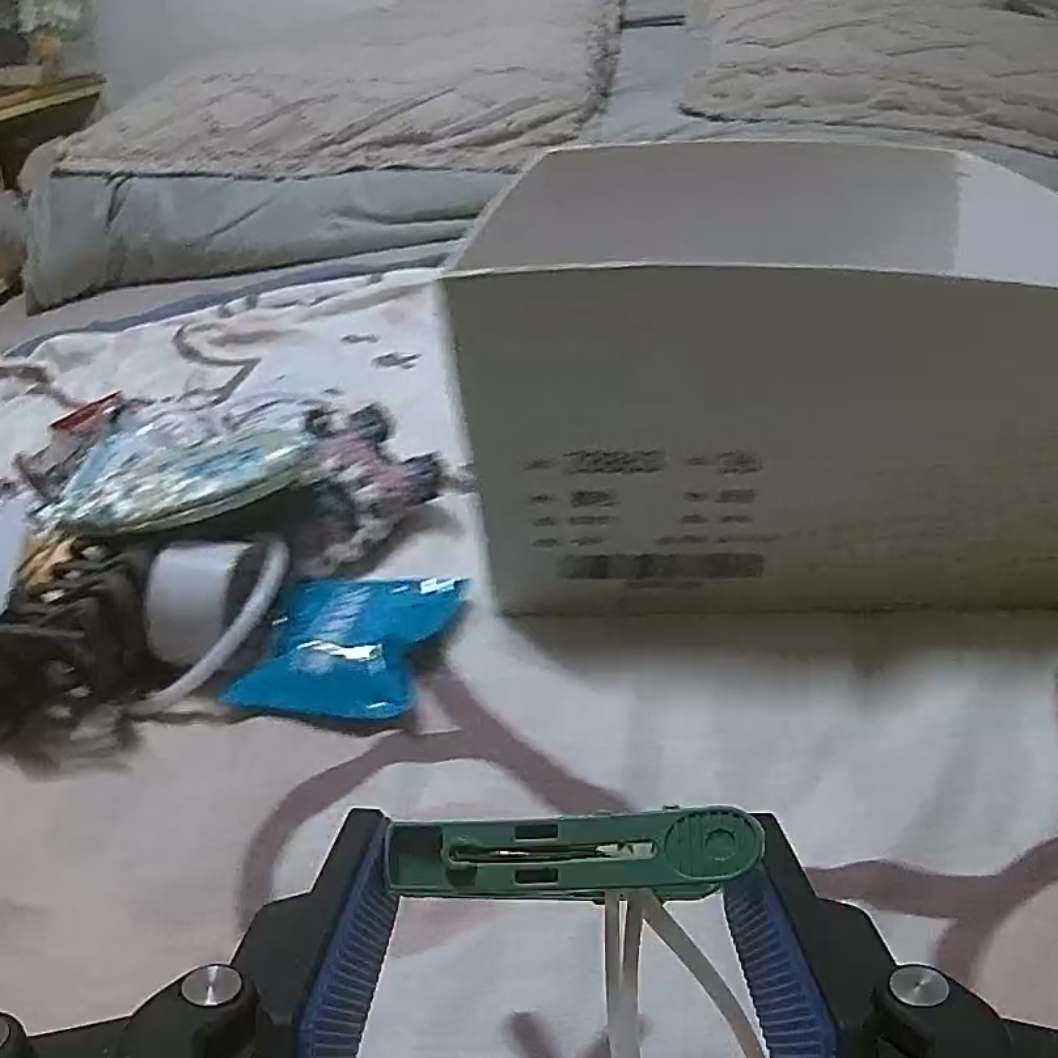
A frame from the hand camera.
From the camera, how far is the green clip in centimetres? Just the number. 10.0
the green clip, width
Answer in centimetres. Just the number. 1.1
